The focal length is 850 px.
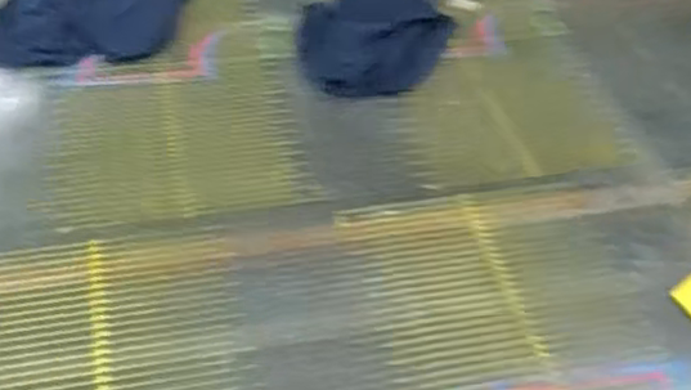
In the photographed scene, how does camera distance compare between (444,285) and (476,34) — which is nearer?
(444,285)

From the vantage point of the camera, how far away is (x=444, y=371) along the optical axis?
763 mm

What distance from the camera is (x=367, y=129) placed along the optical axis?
1025mm

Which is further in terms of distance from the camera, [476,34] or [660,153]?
[476,34]

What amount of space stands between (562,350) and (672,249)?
21.0 cm

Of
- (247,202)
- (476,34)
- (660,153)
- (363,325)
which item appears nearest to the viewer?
(363,325)

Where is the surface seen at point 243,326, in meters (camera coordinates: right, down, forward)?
(-0.095, 0.122, 0.783)

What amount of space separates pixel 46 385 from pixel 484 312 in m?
0.408

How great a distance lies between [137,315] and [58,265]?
0.106 m

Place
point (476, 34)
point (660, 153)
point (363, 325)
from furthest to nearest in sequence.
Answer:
point (476, 34) → point (660, 153) → point (363, 325)

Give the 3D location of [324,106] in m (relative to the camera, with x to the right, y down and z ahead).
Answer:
(-0.026, -0.110, 1.049)

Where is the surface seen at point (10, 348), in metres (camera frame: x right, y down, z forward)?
(-0.303, 0.139, 0.757)

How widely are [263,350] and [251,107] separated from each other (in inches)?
14.20

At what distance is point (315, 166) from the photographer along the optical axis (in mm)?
962

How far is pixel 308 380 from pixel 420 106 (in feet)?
1.441

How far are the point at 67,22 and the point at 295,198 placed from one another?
1.533ft

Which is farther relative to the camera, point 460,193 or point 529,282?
point 460,193

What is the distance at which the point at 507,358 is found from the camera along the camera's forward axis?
2.551 feet

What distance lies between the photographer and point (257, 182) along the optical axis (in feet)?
3.039

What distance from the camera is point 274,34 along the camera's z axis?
3.773 feet

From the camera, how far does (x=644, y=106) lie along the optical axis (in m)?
1.165

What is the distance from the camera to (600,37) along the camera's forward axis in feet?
4.057

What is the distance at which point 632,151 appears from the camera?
1.046 m
